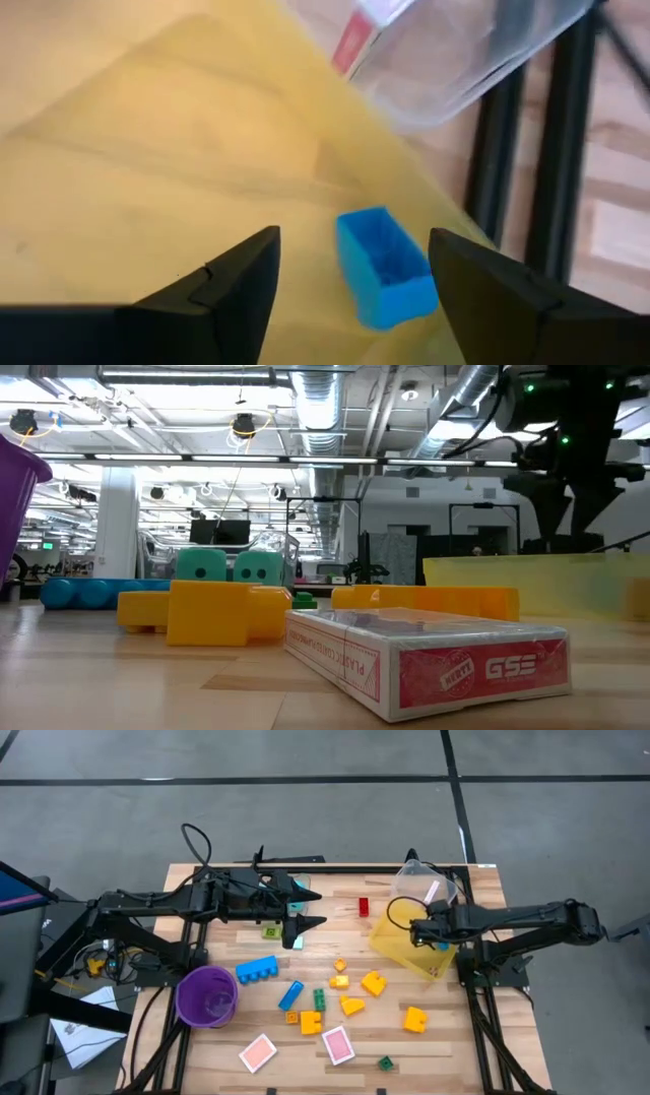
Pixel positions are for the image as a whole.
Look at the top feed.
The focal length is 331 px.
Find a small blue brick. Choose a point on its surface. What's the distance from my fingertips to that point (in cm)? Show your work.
Where the fingertips would meet: at (356, 239), depth ≈ 10.9 cm
Small blue brick: at (384, 268), depth ≈ 17.4 cm
Ahead = object depth - fingertip depth = 17.4 - 10.9 = 6.5 cm
Right of the fingertips ≈ 2.1 cm
Down from the fingertips ≈ 2.7 cm
Distance = √(ahead² + right² + down²) = √(6.5² + 2.1² + 2.7²) = 7.3 cm
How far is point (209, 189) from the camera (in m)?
0.200
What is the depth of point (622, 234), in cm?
25.7
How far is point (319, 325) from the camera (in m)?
0.204
